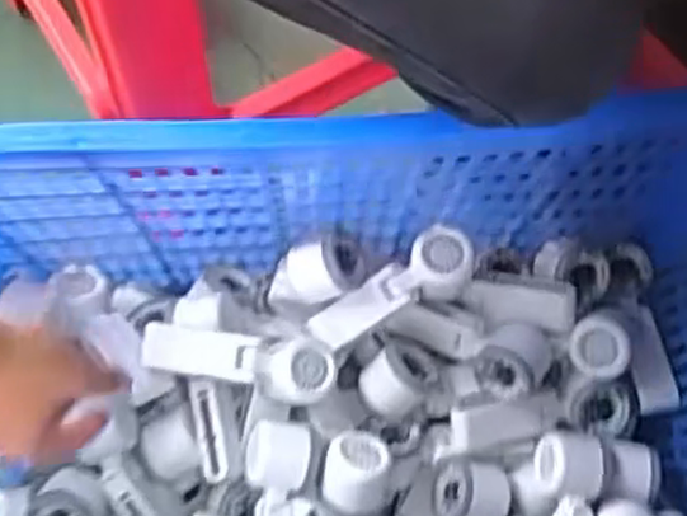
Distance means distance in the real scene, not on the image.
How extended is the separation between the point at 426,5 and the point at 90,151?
0.876ft

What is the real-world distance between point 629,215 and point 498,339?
165 mm

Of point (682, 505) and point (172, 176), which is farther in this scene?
point (682, 505)

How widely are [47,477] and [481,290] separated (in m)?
0.420

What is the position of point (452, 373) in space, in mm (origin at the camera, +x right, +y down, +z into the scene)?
(101, 107, 870)

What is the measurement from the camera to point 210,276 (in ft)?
2.927

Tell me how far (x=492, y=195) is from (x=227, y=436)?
0.312m

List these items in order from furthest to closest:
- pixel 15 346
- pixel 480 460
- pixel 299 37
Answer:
pixel 299 37
pixel 480 460
pixel 15 346

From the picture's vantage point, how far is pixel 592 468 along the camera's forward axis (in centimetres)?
83.3

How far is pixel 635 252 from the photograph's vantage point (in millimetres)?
924

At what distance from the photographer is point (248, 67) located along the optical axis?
1055mm

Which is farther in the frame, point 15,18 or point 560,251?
point 15,18

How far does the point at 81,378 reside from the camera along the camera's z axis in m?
0.572

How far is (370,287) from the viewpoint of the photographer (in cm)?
84.0

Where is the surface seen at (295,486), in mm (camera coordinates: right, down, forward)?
(-41, 196, 805)

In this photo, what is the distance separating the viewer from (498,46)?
0.456 metres

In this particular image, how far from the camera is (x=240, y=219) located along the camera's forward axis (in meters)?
0.795

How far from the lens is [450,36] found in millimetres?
454

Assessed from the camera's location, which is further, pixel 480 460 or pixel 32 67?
pixel 32 67

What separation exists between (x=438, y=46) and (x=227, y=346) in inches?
16.57

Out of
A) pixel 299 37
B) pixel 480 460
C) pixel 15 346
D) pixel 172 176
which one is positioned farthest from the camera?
pixel 299 37

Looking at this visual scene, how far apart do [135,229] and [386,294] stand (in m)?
0.226

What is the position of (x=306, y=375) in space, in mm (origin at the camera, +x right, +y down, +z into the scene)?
(-32, 102, 813)
